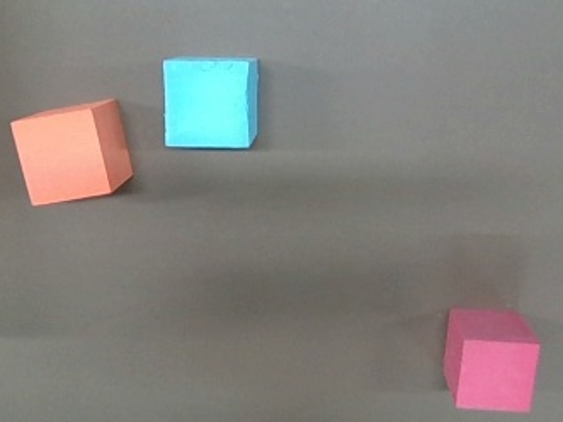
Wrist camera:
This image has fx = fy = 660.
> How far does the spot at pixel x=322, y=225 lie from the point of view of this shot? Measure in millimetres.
around 538 millimetres
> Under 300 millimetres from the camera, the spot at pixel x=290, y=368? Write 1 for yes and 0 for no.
0
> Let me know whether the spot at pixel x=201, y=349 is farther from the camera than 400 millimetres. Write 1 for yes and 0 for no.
1
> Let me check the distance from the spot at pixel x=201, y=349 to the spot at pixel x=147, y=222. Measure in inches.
around 4.8 inches
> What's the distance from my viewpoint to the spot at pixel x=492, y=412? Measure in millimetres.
around 576 millimetres
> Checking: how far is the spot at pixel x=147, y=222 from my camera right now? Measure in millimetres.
around 546 millimetres
